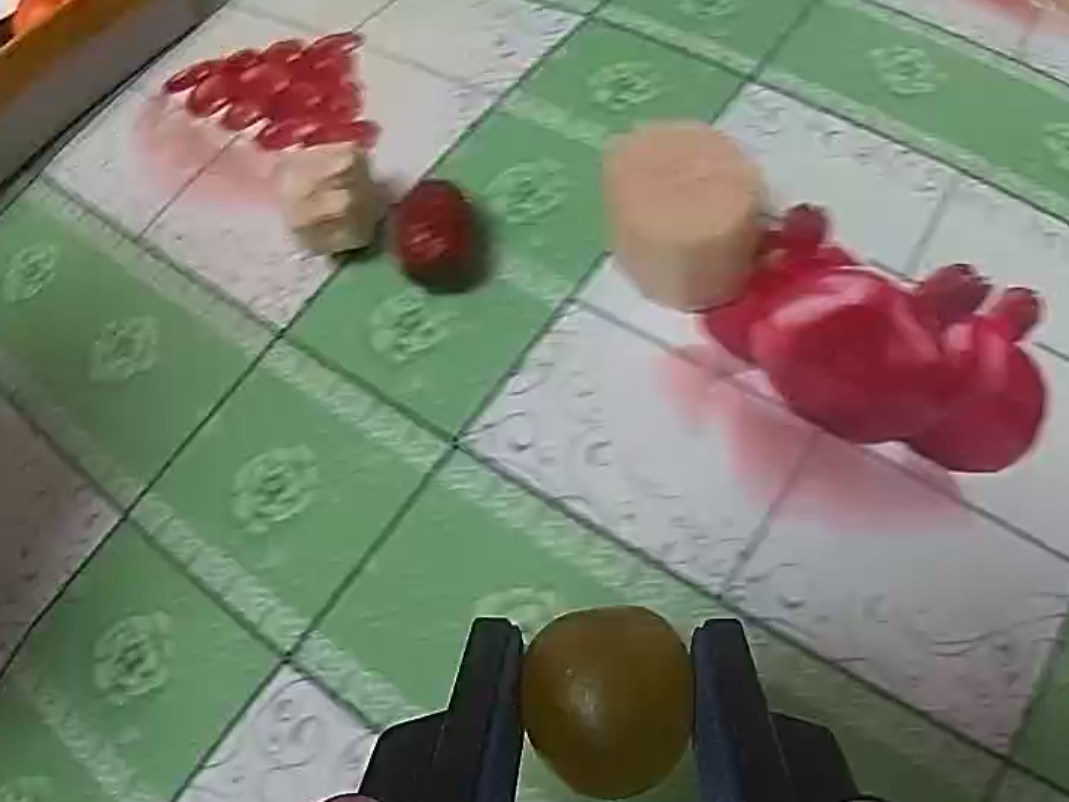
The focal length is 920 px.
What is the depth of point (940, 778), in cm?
15.8
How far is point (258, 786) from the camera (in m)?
0.165
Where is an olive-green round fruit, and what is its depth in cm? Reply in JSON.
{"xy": [606, 681], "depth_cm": 10.8}
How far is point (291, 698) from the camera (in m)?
0.175
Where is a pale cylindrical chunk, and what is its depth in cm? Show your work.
Pixel: (680, 191)
Edge pixels: (683, 122), (683, 309)
Span in the image = 309 - 122 = 187 px
Physical span ≈ 4.4 cm
Depth = focal length * physical span / span in the image = 920 * 4.4 / 187 = 21.6 cm
